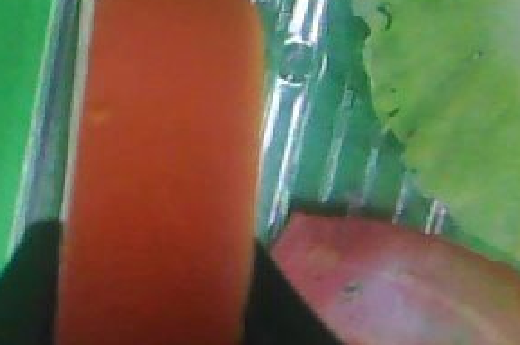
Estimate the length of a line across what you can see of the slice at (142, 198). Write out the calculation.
Physical size: about 1.8 cm
Edges: (69, 193), (254, 208)
Apparent size = sqrt((254 - 69)^2 + (208 - 193)^2) = 186 px
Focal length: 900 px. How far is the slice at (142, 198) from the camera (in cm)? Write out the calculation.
Depth = focal length * physical size / apparent size = 900 * 1.8 / 186 = 8.7 cm
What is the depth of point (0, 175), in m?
0.223
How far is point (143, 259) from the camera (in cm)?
8.3
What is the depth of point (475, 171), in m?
0.232
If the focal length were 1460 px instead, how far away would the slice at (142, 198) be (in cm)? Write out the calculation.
Depth = focal length * physical size / apparent size = 1460 * 1.8 / 186 = 14.1 cm
